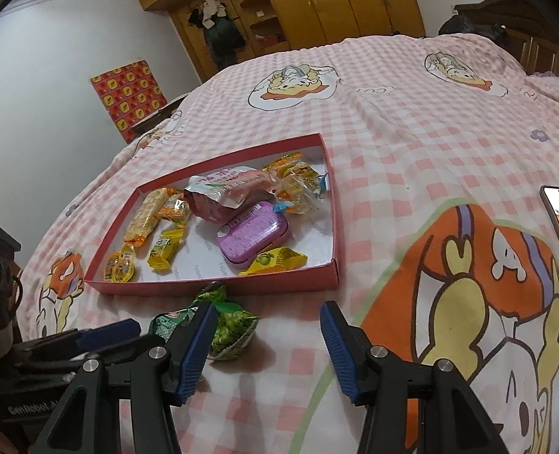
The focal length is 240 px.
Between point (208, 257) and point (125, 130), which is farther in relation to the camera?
point (125, 130)

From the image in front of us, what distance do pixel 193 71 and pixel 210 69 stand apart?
25.1 centimetres

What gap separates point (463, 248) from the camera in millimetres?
119

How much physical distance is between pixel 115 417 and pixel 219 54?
3650 mm

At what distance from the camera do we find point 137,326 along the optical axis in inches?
6.41

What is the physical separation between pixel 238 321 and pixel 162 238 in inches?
5.67

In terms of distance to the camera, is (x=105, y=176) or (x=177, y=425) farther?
(x=105, y=176)

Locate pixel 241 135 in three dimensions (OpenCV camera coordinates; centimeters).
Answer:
(-7.4, -18.0, 43.9)

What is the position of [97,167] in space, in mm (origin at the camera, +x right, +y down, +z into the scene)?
(-1470, -524, 1481)

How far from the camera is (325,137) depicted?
1.053 feet

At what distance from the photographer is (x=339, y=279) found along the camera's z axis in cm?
15.9

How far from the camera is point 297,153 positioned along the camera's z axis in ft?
0.833

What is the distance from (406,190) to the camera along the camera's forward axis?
183 millimetres

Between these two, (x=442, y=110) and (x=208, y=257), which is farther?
(x=442, y=110)

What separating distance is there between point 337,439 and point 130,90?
273.1 cm

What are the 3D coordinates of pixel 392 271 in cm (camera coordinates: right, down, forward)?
(7.7, 2.9, 14.6)

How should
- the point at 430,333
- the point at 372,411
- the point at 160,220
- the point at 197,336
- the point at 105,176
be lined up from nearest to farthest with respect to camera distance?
the point at 372,411 → the point at 197,336 → the point at 430,333 → the point at 160,220 → the point at 105,176

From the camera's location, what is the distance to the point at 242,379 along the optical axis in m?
0.133

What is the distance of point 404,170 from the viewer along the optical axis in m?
0.197

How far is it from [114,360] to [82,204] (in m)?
0.623

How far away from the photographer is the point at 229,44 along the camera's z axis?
8.127 feet

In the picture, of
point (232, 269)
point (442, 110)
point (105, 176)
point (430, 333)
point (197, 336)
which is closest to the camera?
point (197, 336)

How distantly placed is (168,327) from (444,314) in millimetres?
184
